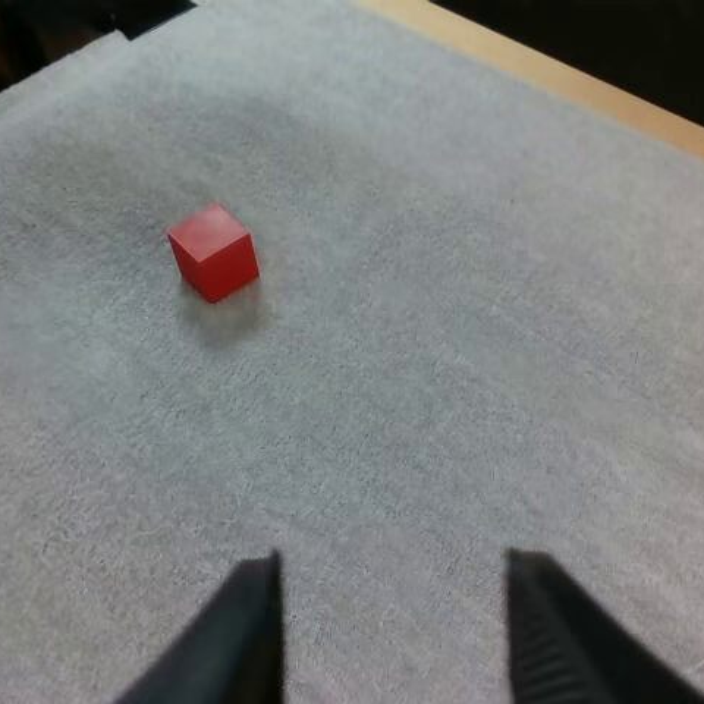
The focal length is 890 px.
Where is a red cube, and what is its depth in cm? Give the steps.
Position in the image: (210, 242)
Edges: (193, 216), (236, 288)
Span in the image = sqrt((236 - 193)^2 + (288 - 216)^2) = 84 px
True span: about 5.3 cm
Distance = focal length * true span / span in the image = 890 * 5.3 / 84 = 56.2 cm
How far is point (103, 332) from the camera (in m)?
0.57
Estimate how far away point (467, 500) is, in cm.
47.7
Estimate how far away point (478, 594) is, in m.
0.44
